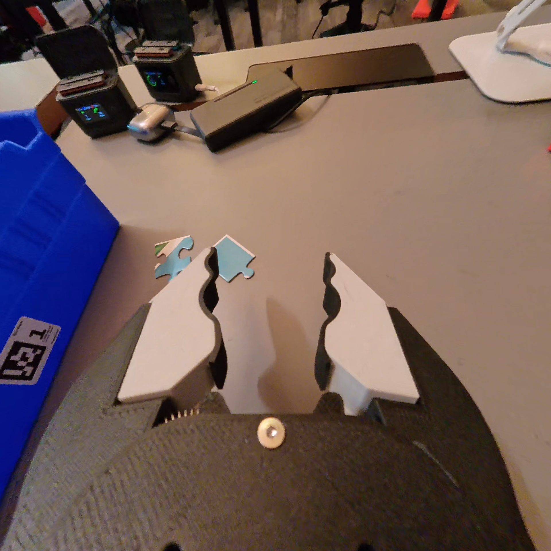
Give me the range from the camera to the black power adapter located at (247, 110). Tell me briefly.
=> Depth: 26.6 cm.
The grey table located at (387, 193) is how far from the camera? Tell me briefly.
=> About 21.8 cm from the camera.
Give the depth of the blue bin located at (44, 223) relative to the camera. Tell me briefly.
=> Depth: 16.2 cm.
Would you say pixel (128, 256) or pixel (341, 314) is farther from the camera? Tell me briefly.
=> My answer is pixel (128, 256).
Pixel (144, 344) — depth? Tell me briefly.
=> About 7.5 cm from the camera.
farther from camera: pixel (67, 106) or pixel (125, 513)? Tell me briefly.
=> Pixel (67, 106) is further.
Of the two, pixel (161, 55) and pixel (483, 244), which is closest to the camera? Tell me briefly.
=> Pixel (483, 244), by the look of it.
